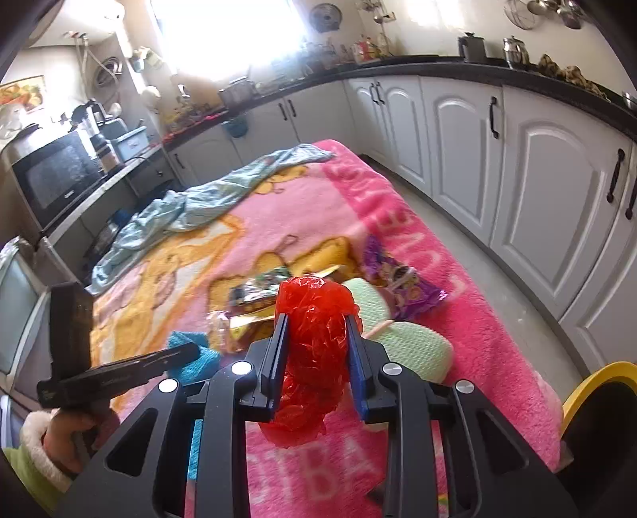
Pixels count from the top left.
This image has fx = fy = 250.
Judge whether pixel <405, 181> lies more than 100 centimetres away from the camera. Yes.
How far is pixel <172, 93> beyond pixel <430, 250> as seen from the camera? About 112.4 centimetres further away.
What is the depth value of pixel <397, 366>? 7.9 centimetres, roughly.
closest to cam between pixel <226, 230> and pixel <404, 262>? Pixel <404, 262> sits closer.
